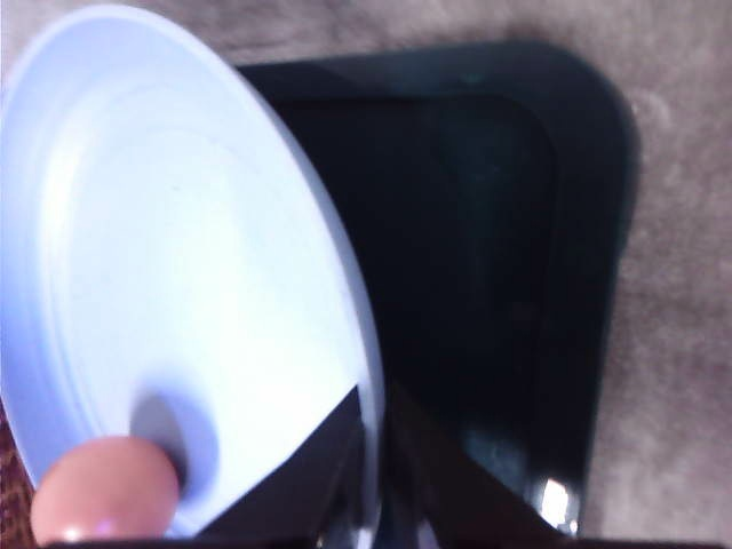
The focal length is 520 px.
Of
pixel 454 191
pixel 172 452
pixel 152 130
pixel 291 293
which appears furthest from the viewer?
pixel 172 452

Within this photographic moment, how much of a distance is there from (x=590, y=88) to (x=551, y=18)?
1.7 cm

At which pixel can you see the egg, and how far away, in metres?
(103, 495), 0.158 metres

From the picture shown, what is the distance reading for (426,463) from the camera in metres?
0.08

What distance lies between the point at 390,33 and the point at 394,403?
8.2cm

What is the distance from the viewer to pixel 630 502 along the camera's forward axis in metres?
0.11

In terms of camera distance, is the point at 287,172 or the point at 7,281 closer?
the point at 287,172

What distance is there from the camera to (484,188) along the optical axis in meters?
0.11

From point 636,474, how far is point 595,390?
0.02m

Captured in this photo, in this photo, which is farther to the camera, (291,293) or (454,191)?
(291,293)

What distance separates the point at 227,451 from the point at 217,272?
5.9cm

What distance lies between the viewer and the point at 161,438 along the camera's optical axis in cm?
19.1

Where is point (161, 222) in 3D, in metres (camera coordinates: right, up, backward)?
(-0.069, 0.016, -0.168)

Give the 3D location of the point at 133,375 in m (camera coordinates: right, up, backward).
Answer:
(-0.092, -0.039, -0.196)

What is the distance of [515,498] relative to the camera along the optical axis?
0.07 metres

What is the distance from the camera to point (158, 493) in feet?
0.56

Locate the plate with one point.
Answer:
(150, 263)

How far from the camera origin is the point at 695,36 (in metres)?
0.09

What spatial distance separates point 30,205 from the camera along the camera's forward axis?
0.20 metres
